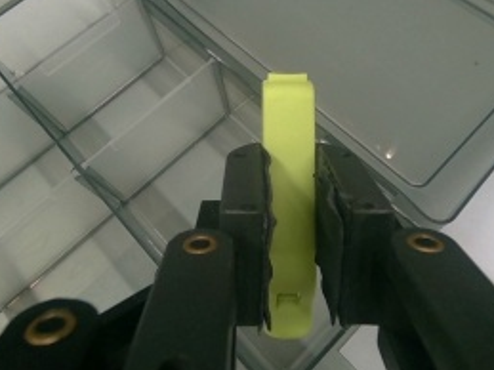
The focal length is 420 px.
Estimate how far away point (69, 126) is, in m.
0.195
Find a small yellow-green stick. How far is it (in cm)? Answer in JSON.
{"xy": [288, 96], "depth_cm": 8.7}
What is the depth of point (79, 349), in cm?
5.2
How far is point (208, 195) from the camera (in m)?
0.179
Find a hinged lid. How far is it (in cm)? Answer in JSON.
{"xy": [433, 50], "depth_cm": 19.7}
